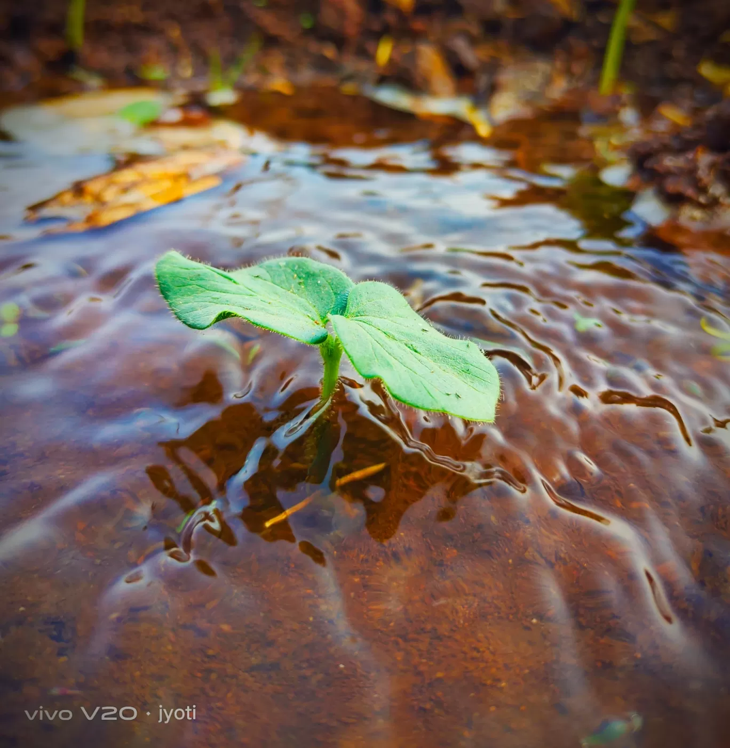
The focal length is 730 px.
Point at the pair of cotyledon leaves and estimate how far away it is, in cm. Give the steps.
Position in the image: (350, 320)
Edges: (161, 260), (497, 386)
Apparent size = √((497 − 161)² + (386 − 260)²) = 359 px
Real size ≈ 5.9 cm
Distance from the camera = focal length × real size / apparent size = 730 × 5.9 / 359 = 12.0 cm
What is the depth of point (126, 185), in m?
0.214
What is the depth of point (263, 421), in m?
0.139
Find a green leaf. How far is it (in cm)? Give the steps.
Position in the image: (255, 295)
Edges: (159, 287), (341, 300)
Apparent size = √((341 − 159)² + (300 − 287)²) = 182 px
Real size ≈ 3.1 cm
Distance from the camera = focal length × real size / apparent size = 730 × 3.1 / 182 = 12.4 cm
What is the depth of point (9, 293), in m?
0.166
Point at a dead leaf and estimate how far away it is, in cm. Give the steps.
Position in the image: (136, 187)
Edges: (27, 219), (243, 156)
Apparent size = √((243 − 27)² + (219 − 156)²) = 225 px
Real size ≈ 6.6 cm
Distance from the camera = focal length × real size / apparent size = 730 × 6.6 / 225 = 21.4 cm
